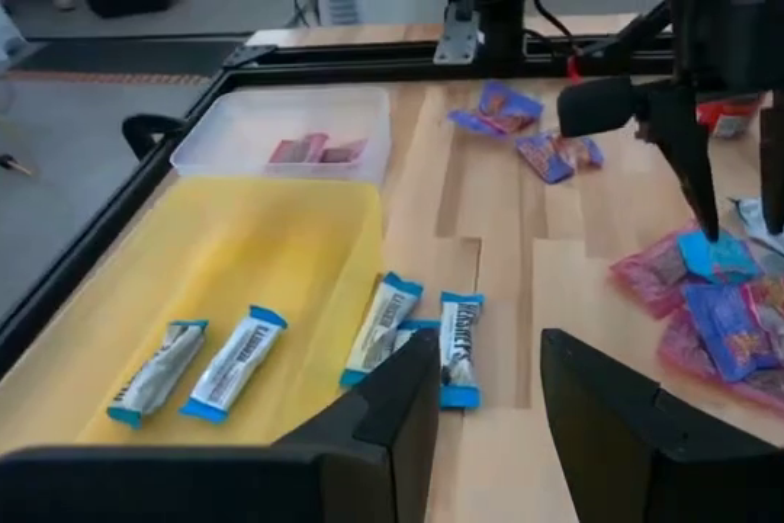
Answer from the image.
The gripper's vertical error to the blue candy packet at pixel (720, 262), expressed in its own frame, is 61 millimeters down.
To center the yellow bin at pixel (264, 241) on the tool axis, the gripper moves 181 millimeters left and 72 millimeters down.
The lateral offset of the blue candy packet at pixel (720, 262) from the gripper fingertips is 193 millimeters right.
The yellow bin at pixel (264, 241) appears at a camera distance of 433 millimeters.
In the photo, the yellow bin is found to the left of the gripper.
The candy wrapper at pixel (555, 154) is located 396 millimeters from the end effector's fingertips.
